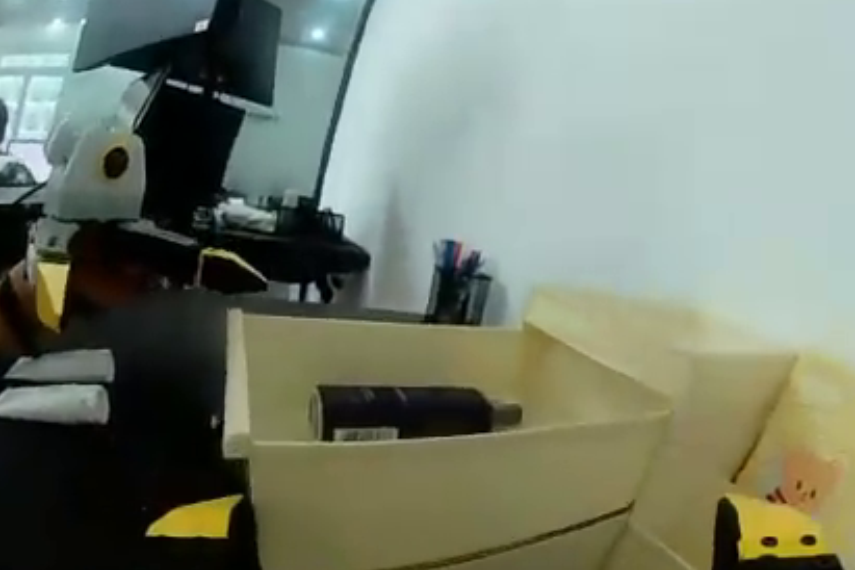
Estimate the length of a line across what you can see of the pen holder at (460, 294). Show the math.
True size ≈ 8.6 cm
Edges: (430, 294), (486, 304)
Apparent size = √((486 − 430)² + (304 − 294)²) = 57 px
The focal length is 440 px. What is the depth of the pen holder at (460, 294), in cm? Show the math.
Distance = focal length × true size / apparent size = 440 × 8.6 / 57 = 66.4 cm
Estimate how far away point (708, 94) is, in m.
0.40
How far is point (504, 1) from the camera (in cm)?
79.7
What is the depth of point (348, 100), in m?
2.11
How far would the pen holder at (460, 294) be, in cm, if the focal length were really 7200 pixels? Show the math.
Distance = focal length × true size / apparent size = 7200 × 8.6 / 57 = 1086.3 cm
